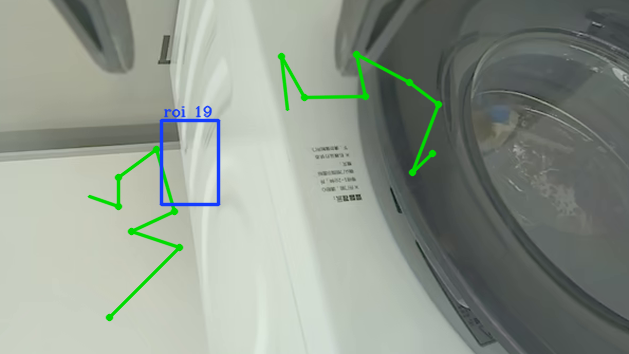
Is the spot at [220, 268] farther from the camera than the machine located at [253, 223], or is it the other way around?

spot at [220, 268]

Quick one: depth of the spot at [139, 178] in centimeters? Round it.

92

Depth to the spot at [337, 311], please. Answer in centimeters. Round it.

32

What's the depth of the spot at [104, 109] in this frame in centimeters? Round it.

94

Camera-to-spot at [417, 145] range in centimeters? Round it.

36

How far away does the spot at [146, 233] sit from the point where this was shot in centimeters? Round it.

88

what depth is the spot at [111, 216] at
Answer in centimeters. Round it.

88

